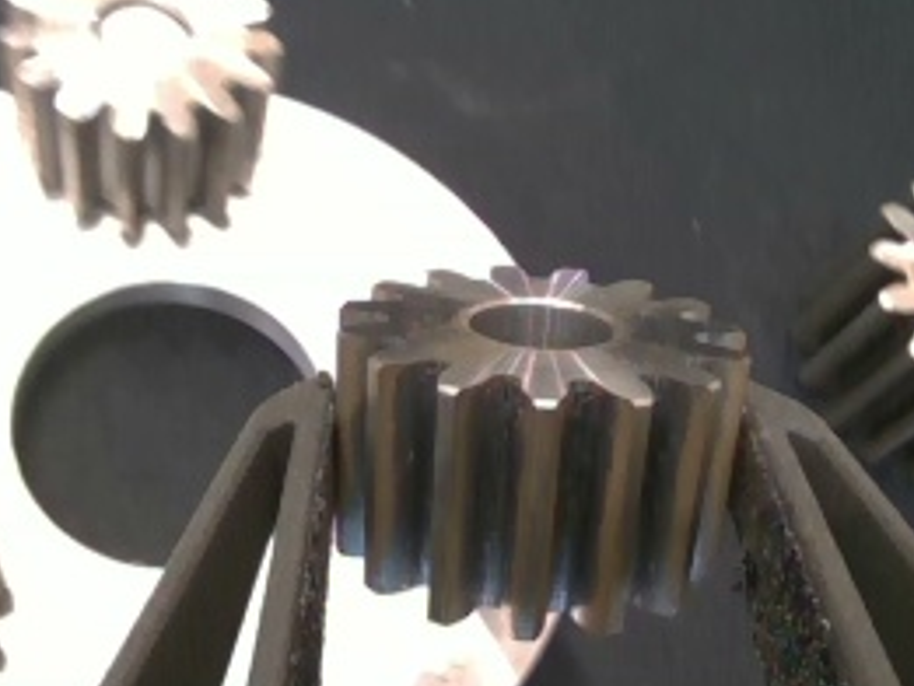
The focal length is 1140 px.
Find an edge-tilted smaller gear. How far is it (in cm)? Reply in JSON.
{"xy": [541, 386], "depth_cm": 10.6}
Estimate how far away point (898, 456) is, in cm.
21.9
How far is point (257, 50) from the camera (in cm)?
17.6
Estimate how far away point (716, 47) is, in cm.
25.5
